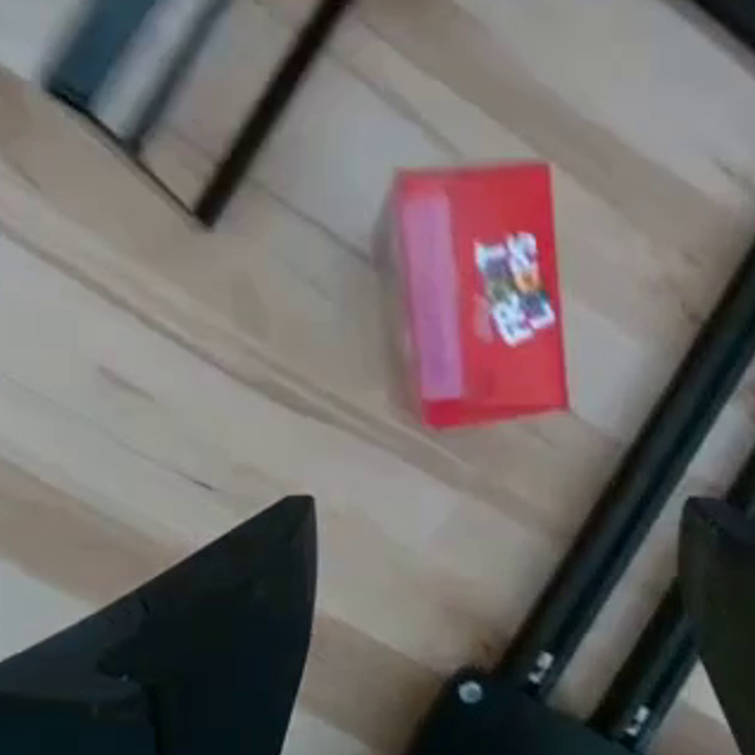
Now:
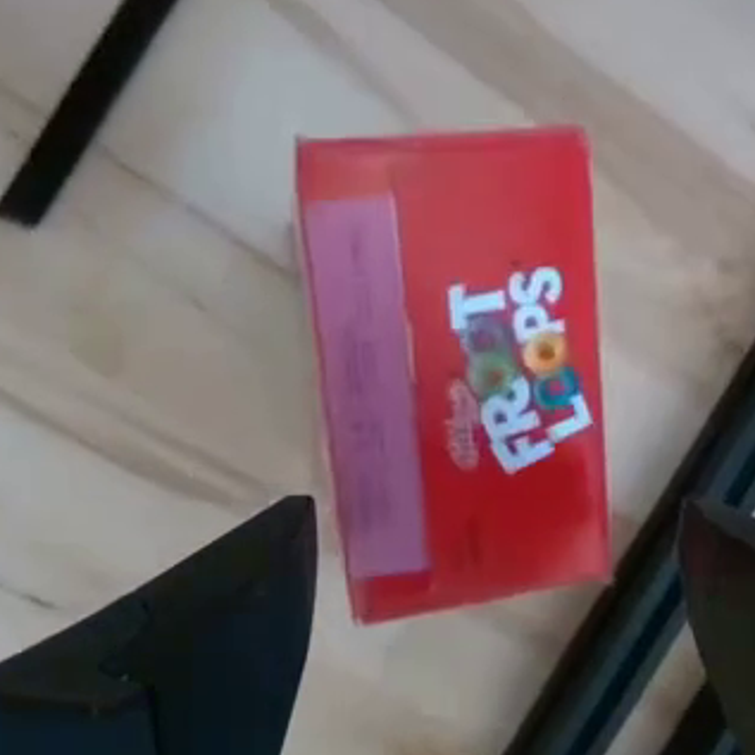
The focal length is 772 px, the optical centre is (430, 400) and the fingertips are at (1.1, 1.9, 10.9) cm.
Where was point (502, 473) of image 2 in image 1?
[505, 344]
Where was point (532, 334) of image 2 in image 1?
[519, 269]
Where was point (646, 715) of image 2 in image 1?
[634, 594]
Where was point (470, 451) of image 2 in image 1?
[487, 332]
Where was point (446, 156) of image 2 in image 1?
[475, 177]
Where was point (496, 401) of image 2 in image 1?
[501, 305]
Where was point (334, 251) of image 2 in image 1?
[416, 229]
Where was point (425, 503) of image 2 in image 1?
[462, 360]
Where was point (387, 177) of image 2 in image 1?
[444, 190]
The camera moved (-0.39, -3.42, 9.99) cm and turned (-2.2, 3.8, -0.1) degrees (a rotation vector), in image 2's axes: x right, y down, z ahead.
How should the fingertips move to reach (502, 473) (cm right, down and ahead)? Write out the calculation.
Same point in image 1: (505, 344)
Lens distortion: small
With the camera's turn undone = (505, 344) rotated by (2.2, -3.8, 0.1) degrees = (454, 314)
Disparity in y = 314 - 473 = -159 px
Pixels from centre = 314 - 400 = -86 px
Depth = (focal length × move down - pixels from centre × move ahead) / disparity = (772 × (-3.42) - (-86) × 9.99) / (-159) = (-2640.24 - (-859.14)) / (-159) = -1781.1 / (-159) = 11.2 cm
Right of the camera = (x - centre x) × depth / focal length = (502 - 430) × 11.2 / 772 = 1.0 cm
Down from the camera = (y - centre y) × depth / focal length = (473 - 400) × 11.2 / 772 = 1.1 cm
From the fingertips = (right, down, depth) - fingertips = (1.0, 1.1, 11.2) - (1.1, 1.9, 10.9) = (-0.1, -0.8, 0.3) cm
Would closing now pinch that exact spot? maybe
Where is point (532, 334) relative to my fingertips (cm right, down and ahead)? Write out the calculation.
Same point in image 1: (519, 269)
Lens distortion: small
With the camera's turn undone = (519, 269) rotated by (2.2, -3.8, 0.1) degrees = (468, 239)
Disparity in y = 239 - 334 = -95 px
Pixels from centre = 239 - 400 = -161 px
Depth = (focal length × move down - pixels from centre × move ahead) / disparity = (772 × (-3.42) - (-161) × 9.99) / (-95) = (-2640.24 - (-1608.39)) / (-95) = -1031.85 / (-95) = 10.9 cm
Right of the camera = (x - centre x) × depth / focal length = (532 - 430) × 10.9 / 772 = 1.4 cm
Down from the camera = (y - centre y) × depth / focal length = (334 - 400) × 10.9 / 772 = -0.9 cm
From the fingertips = (right, down, depth) - fingertips = (1.4, -0.9, 10.9) - (1.1, 1.9, 10.9) = (0.3, -2.8, 0.0) cm
Would closing now pinch that exact spot? no
